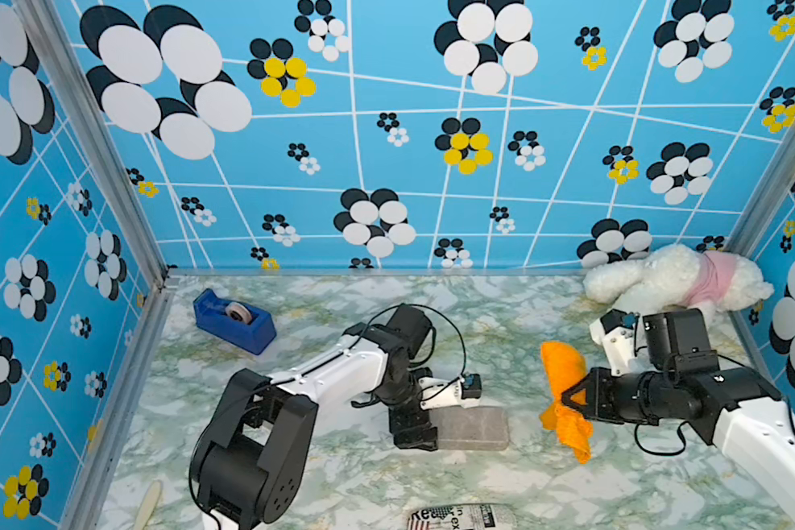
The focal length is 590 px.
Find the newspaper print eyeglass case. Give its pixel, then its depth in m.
(441, 526), 0.861 m
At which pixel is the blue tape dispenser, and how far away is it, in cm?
(251, 330), 106.3 cm
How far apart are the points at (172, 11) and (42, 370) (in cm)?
57.4
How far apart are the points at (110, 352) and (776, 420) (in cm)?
106.2
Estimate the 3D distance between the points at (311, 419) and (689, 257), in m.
0.837
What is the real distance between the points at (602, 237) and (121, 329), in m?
0.973
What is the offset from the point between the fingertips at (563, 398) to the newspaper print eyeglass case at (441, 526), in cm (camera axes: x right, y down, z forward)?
-17.2, 18.8, 1.8
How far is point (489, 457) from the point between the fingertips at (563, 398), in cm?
18.9
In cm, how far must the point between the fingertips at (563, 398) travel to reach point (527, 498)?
18.9
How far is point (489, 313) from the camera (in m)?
1.163
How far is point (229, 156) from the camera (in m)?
1.067
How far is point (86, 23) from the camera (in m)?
0.879
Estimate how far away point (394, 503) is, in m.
0.919
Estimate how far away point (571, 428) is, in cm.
82.2
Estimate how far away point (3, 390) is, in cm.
81.0
